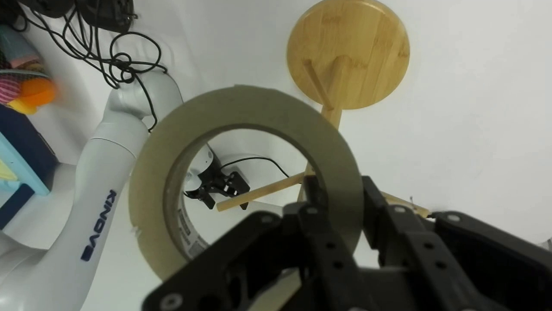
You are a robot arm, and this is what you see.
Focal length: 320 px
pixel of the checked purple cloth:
Checked purple cloth not visible.
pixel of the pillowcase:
No pillowcase in view.
tape position in the image:
(246,105)
the surface at (209,272)/the surface at (22,162) closer to camera:
surface at (209,272)
